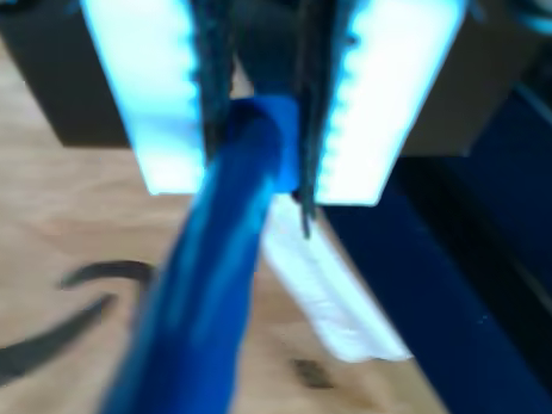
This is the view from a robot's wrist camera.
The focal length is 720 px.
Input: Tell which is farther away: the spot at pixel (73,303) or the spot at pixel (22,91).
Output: the spot at pixel (22,91)
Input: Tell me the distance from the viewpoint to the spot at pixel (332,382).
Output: 37.6 centimetres
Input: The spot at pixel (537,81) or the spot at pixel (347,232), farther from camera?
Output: the spot at pixel (347,232)
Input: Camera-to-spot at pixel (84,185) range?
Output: 43.9 centimetres
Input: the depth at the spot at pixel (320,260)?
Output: 45.6 centimetres
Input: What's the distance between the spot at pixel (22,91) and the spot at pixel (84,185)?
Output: 8.9 centimetres
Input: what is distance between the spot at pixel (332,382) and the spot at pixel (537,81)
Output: 22.8 centimetres
